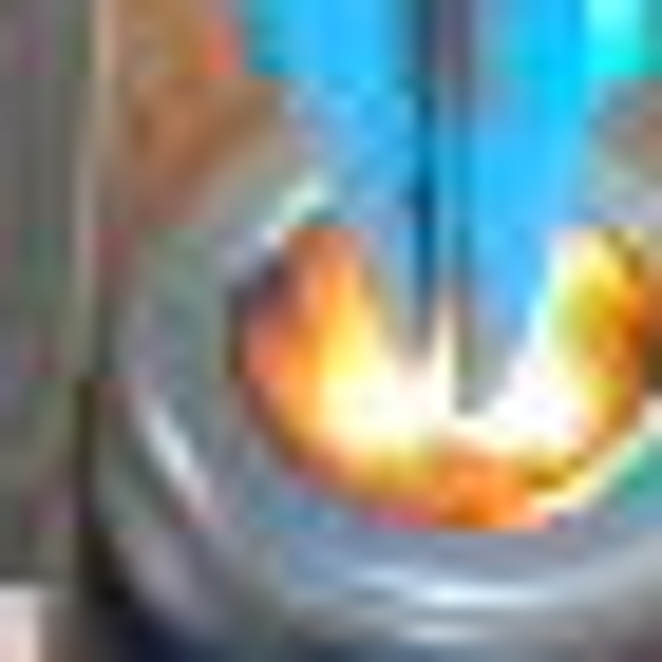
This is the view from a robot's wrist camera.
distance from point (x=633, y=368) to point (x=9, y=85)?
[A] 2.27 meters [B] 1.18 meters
B
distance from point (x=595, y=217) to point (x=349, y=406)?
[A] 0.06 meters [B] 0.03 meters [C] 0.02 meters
B
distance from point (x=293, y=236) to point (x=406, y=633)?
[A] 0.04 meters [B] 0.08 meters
A
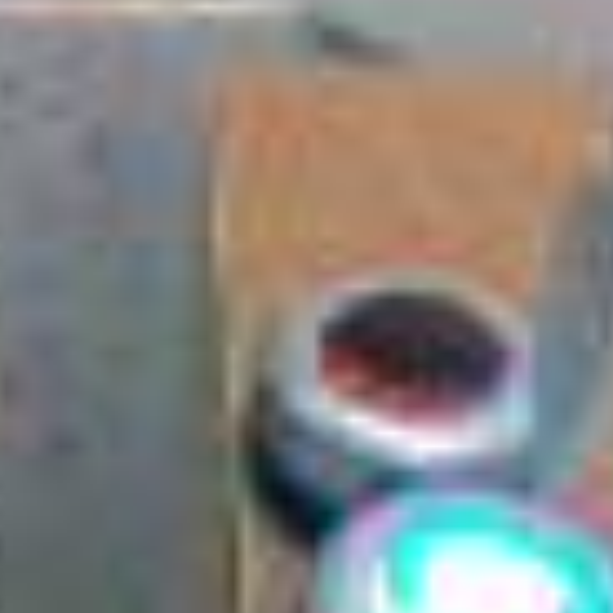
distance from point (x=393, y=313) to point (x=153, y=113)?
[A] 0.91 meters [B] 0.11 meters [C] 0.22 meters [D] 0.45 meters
A
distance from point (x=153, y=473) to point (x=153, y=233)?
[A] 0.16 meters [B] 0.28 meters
B
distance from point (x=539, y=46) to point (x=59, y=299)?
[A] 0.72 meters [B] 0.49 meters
B
